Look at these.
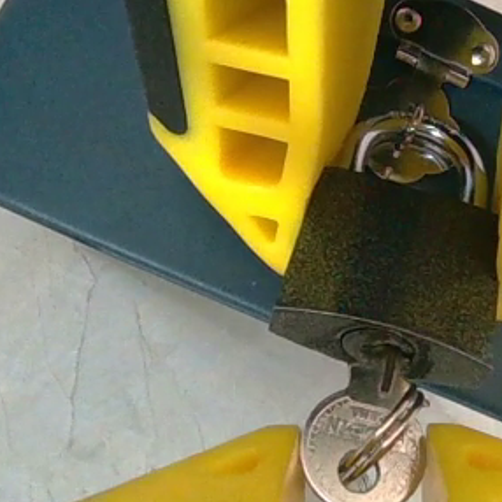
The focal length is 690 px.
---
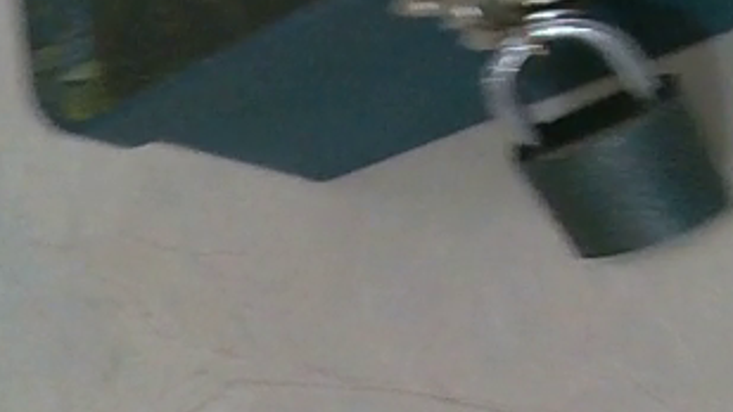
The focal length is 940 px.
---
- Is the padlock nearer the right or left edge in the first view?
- right
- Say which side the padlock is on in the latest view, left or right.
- right
